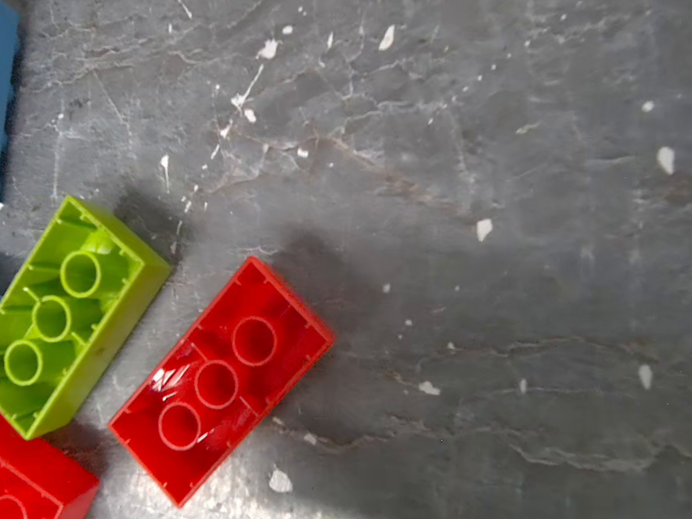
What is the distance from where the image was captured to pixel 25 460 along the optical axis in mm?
123

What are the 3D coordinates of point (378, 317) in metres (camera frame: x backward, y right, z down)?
(-0.139, 0.009, 0.017)

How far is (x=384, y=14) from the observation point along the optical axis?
14.7cm

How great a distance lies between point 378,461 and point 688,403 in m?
0.09

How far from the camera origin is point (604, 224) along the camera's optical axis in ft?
0.45

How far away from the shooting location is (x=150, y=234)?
0.15 meters

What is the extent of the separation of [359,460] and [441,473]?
0.03 m

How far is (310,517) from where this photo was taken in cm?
13.5

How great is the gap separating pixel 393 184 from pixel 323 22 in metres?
0.05

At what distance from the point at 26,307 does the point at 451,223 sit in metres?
0.14

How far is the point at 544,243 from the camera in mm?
139

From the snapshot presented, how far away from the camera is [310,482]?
136mm

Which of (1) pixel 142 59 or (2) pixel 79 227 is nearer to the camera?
(2) pixel 79 227

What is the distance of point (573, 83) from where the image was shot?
14.2 cm

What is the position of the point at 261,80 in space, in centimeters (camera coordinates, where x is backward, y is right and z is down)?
(-14.8, -2.8, -5.3)

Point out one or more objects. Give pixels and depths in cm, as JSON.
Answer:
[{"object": "upturned red brick", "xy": [221, 382], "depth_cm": 12.3}]
